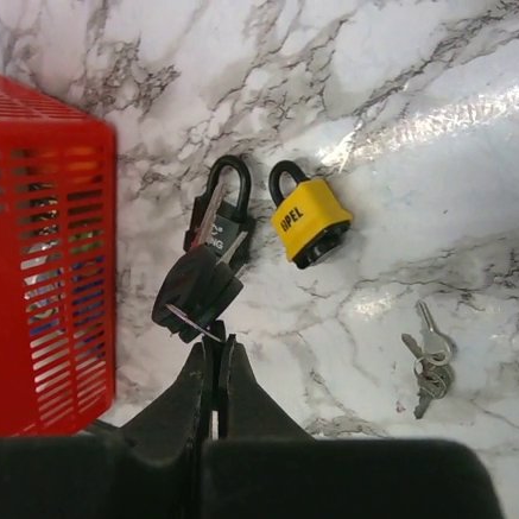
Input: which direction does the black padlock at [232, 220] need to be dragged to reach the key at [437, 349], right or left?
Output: Right.
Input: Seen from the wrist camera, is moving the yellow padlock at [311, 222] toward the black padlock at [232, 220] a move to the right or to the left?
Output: Left.
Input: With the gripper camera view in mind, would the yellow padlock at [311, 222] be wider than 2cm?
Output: Yep.
